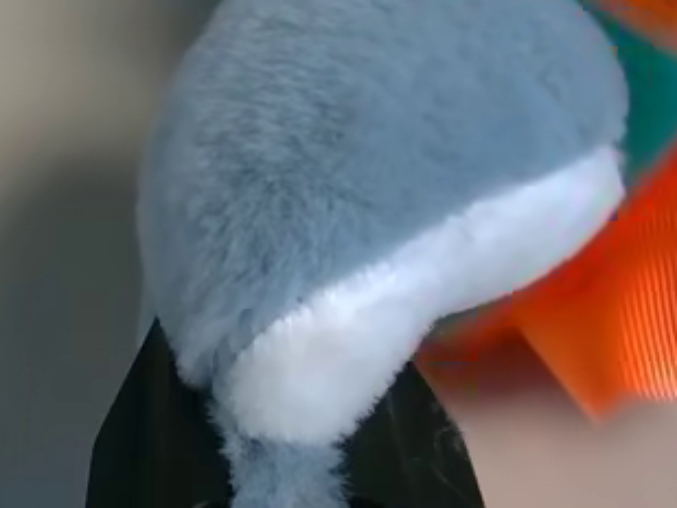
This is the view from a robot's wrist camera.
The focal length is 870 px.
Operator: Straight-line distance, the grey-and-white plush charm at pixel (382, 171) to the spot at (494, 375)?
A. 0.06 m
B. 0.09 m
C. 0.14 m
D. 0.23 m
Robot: C
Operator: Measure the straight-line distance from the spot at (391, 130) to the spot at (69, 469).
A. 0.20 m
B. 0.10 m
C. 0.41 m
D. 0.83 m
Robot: B
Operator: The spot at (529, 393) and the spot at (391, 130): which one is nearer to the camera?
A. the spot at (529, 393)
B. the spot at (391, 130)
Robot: B
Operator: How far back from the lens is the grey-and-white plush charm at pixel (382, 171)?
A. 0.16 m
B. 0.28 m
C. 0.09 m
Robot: C
